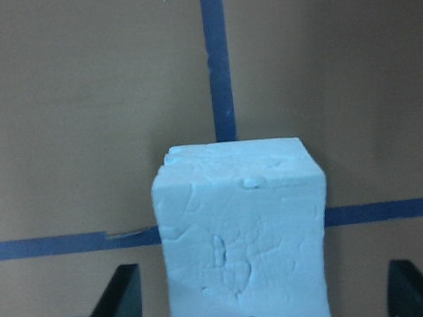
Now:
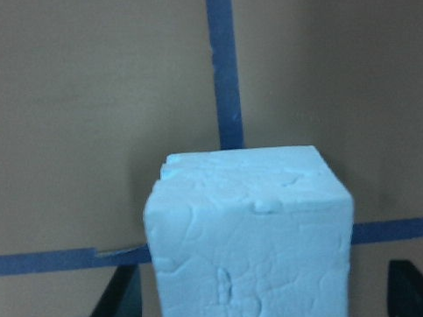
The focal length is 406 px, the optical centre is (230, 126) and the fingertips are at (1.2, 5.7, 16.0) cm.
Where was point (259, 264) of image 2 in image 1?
[248, 232]
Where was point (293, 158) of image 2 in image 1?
[279, 146]
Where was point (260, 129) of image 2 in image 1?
[251, 124]
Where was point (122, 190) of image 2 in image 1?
[130, 179]
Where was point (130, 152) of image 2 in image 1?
[137, 146]
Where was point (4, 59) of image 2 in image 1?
[26, 62]
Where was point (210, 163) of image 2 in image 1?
[207, 152]
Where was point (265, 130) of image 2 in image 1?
[256, 124]
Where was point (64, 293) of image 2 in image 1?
[77, 274]
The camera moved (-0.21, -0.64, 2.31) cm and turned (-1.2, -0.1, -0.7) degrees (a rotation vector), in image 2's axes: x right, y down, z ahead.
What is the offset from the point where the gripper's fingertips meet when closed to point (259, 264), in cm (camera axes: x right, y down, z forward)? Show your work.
Same point in image 1: (248, 232)
Lens distortion: small
With the camera's turn undone = (248, 232) rotated by (1.2, 0.1, 0.7) degrees = (247, 223)
Parallax in y = 223 - 264 = -41 px
Pixels from centre = 223 - 126 = 97 px
Depth = (focal length * move down - pixels from centre * move ahead) / parallax = (406 * (-0.64) - 97 * 2.31) / (-41) = (-259.84 - 224.07) / (-41) = -483.91 / (-41) = 11.8 cm
Right of the camera = (x - centre x) * depth / focal length = (259 - 230) * 11.8 / 406 = 0.8 cm
Down from the camera = (y - centre y) * depth / focal length = (264 - 126) * 11.8 / 406 = 4.0 cm
Offset = (right, down, depth) - fingertips = (0.8, 4.0, 11.8) - (1.2, 5.7, 16.0) = (-0.4, -1.7, -4.2) cm
Would closing now pinch that exact spot? no
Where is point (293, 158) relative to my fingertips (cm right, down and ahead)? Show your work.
Same point in image 1: (279, 146)
Lens distortion: small
With the camera's turn undone = (279, 146) rotated by (1.2, 0.1, 0.7) degrees = (279, 138)
Parallax in y = 138 - 158 = -20 px
Pixels from centre = 138 - 126 = 12 px
Depth = (focal length * move down - pixels from centre * move ahead) / parallax = (406 * (-0.64) - 12 * 2.31) / (-20) = (-259.84 - 27.72) / (-20) = -287.56 / (-20) = 14.4 cm
Right of the camera = (x - centre x) * depth / focal length = (293 - 230) * 14.4 / 406 = 2.2 cm
Down from the camera = (y - centre y) * depth / focal length = (158 - 126) * 14.4 / 406 = 1.1 cm
Offset = (right, down, depth) - fingertips = (2.2, 1.1, 14.4) - (1.2, 5.7, 16.0) = (1.0, -4.6, -1.6) cm
Would closing now pinch that exact spot? no
